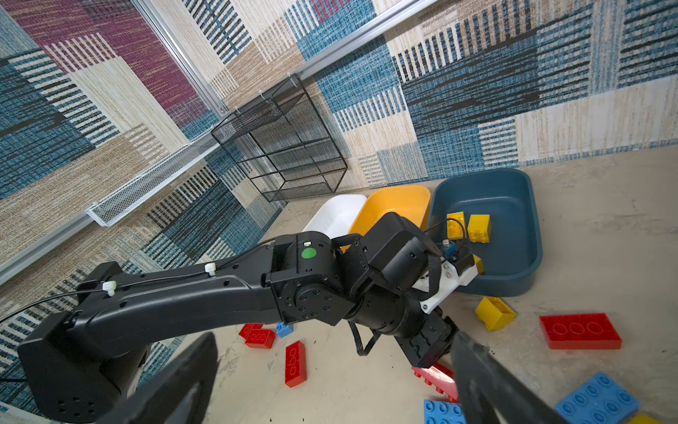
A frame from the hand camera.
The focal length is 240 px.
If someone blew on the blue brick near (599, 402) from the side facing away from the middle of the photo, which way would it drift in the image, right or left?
left
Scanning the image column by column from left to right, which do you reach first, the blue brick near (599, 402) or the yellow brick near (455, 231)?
the yellow brick
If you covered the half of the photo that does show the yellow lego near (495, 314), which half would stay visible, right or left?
left
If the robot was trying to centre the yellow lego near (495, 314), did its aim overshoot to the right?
no
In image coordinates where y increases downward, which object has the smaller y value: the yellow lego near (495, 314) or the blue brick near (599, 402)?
the yellow lego
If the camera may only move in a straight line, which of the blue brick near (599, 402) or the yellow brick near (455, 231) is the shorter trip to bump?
the blue brick
